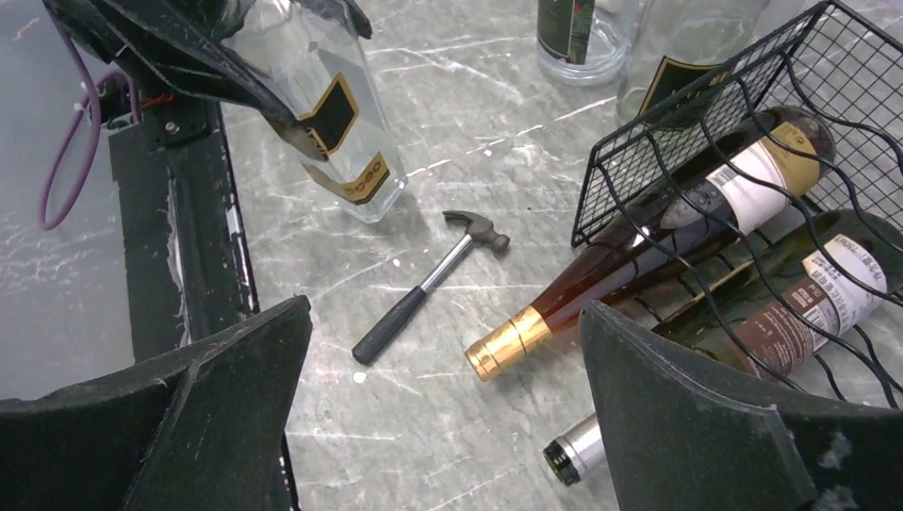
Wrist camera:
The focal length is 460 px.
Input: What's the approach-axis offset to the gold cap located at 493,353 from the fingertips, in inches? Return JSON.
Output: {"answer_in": 3.1}
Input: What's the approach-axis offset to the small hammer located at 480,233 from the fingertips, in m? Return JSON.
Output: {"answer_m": 0.198}
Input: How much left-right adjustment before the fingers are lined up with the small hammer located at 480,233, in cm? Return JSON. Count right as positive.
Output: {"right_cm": 2.4}
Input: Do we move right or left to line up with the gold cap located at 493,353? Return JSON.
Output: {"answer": "right"}
